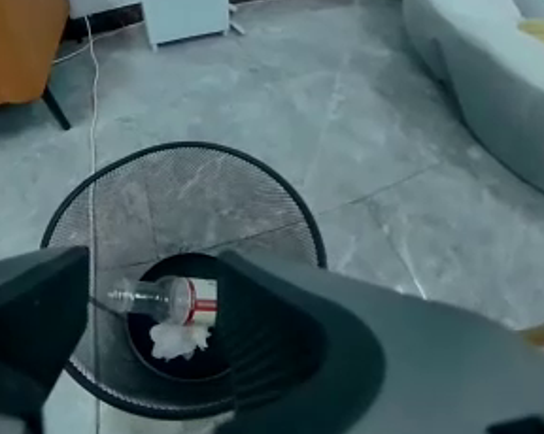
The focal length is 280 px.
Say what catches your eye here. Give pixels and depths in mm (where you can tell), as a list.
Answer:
- wad (178,340): 388 mm
- bottle (167,297)
- bin (284,200): 272 mm

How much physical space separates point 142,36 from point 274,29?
20.08 inches

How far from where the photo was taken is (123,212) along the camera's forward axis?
1.504 ft

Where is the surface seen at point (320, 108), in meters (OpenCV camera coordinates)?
(0.132, -0.262, 0.714)

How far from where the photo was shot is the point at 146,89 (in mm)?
683

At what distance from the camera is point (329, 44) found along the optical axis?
89.6 centimetres

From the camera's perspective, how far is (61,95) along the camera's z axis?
2.066 feet

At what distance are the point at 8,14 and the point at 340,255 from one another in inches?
28.99

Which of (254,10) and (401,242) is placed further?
(254,10)

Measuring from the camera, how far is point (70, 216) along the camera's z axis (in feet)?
0.725

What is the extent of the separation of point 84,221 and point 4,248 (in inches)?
14.57

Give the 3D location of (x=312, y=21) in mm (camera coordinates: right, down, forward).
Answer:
(211, -725, 983)

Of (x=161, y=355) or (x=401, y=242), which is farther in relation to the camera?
(x=401, y=242)

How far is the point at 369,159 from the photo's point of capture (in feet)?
2.126

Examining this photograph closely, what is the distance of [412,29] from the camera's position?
29.54 inches

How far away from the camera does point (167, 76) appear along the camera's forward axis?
721mm

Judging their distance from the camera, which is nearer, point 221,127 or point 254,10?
point 221,127

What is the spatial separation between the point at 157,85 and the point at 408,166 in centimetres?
66.9
